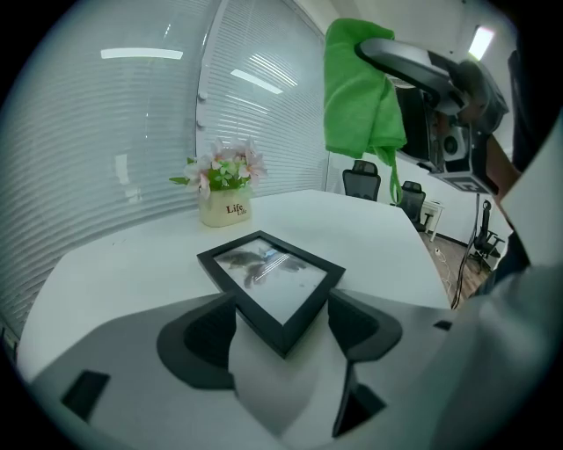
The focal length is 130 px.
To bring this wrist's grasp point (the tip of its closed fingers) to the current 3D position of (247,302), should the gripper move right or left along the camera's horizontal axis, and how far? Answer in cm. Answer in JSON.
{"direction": "left", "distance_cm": 3.6}

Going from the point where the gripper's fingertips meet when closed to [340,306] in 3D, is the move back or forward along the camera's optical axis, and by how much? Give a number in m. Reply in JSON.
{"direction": "back", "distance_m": 0.042}

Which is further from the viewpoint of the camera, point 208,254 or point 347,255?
point 347,255

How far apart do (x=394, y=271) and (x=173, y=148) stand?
1.941ft

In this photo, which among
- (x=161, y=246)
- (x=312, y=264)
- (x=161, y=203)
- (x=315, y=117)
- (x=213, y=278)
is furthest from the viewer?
(x=315, y=117)

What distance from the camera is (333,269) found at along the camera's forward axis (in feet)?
0.470

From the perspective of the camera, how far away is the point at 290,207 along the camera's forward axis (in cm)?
43.2

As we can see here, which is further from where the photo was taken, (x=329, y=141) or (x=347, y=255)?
(x=347, y=255)

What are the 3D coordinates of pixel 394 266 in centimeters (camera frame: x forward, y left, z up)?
(15.6, -16.9, -6.1)

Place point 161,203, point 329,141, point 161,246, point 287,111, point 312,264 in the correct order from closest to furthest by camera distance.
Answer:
point 329,141 < point 312,264 < point 161,246 < point 161,203 < point 287,111

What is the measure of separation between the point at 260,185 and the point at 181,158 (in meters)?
0.346

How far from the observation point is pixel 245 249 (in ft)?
0.603

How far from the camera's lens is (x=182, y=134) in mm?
303

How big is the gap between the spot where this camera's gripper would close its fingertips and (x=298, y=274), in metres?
0.033

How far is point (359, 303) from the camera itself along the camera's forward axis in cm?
6.0

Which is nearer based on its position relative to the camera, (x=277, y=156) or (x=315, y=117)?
(x=277, y=156)

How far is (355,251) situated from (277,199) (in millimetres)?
401

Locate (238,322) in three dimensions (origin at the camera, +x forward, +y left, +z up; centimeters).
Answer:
(9.4, 3.5, -8.1)

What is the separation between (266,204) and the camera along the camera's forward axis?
466mm

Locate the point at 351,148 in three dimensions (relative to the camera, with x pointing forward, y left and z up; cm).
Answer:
(9.0, -5.7, 6.2)

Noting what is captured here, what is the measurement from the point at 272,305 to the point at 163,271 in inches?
5.90

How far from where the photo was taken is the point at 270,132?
0.539 metres

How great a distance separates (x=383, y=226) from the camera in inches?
11.79

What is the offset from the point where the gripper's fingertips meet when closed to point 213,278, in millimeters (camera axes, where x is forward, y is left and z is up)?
(13, 78, -1)

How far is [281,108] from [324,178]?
2.292 feet

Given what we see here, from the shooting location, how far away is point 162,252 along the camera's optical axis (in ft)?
0.557

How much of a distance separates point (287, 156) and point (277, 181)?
0.152 metres
